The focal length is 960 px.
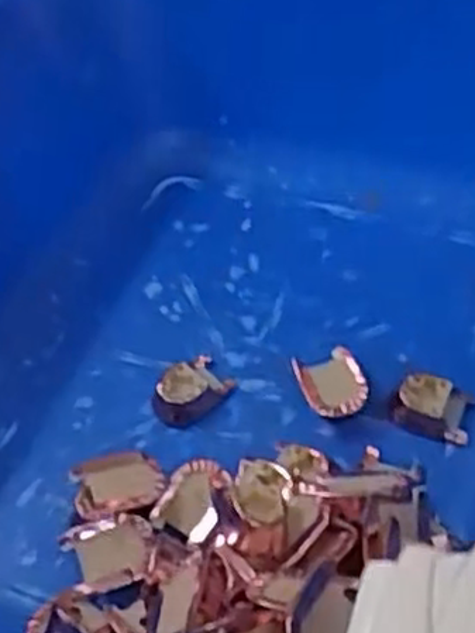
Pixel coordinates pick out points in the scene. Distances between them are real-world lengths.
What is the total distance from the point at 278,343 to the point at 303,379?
0.06m

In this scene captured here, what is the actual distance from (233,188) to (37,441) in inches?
10.55

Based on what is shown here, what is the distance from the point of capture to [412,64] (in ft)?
2.59

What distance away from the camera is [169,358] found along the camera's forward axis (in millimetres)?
700

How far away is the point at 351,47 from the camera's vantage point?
2.637 feet

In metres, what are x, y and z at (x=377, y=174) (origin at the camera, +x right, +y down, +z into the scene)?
(0.115, -0.117, 0.789)

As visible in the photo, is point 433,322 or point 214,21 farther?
point 214,21

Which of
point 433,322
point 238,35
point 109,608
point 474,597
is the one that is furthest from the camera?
point 238,35

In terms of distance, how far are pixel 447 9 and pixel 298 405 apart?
0.32m

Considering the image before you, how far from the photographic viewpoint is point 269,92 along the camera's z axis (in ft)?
2.87

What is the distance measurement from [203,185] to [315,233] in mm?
110

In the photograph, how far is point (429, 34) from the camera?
748mm

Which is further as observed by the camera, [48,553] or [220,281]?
[220,281]

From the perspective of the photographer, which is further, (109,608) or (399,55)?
(399,55)

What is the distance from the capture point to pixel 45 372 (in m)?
0.70

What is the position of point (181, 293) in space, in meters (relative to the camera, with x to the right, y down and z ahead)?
(-0.043, -0.017, 0.728)

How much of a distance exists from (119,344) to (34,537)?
0.16m

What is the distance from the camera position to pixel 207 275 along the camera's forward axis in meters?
0.74

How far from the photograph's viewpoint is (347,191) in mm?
787

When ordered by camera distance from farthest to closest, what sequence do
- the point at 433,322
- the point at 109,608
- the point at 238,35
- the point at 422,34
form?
the point at 238,35 → the point at 422,34 → the point at 433,322 → the point at 109,608

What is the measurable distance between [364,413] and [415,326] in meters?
0.09

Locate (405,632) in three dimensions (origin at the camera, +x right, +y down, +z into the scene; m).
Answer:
(0.049, 0.093, 0.286)

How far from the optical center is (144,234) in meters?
0.78
